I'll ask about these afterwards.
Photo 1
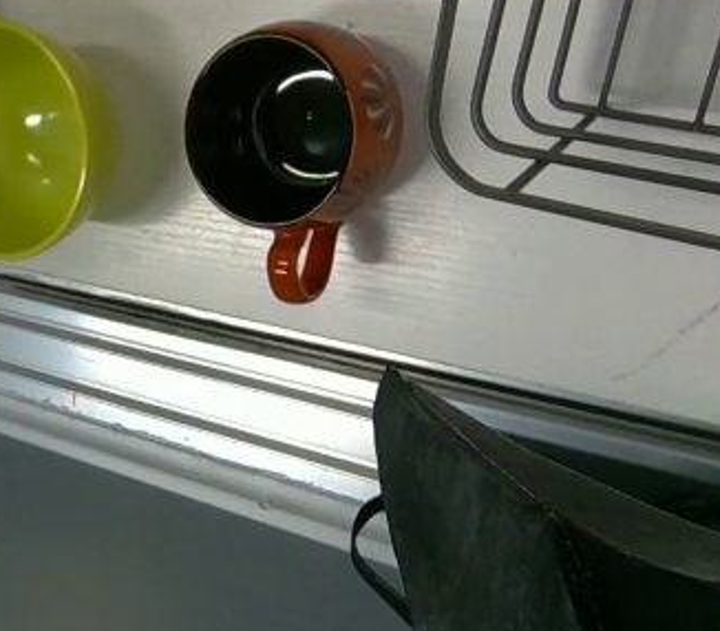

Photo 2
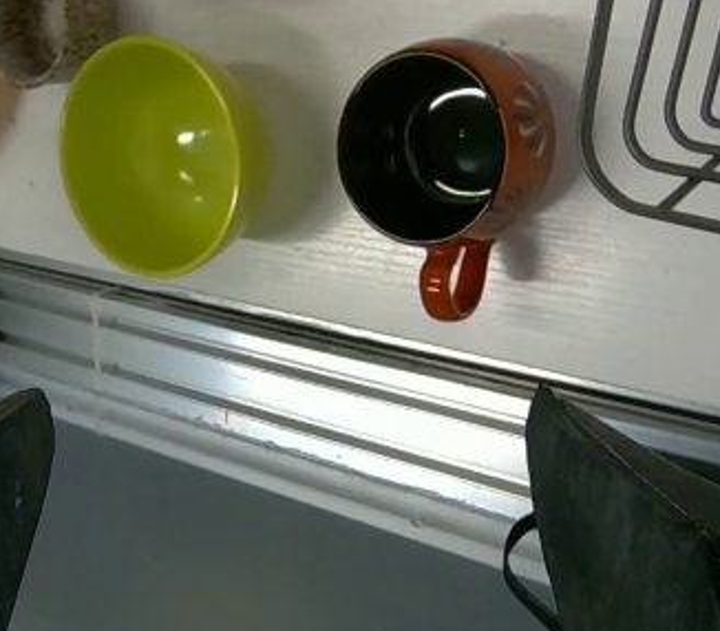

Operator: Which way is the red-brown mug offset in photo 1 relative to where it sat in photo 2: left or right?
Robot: left
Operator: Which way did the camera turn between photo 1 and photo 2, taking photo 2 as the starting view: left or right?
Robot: right
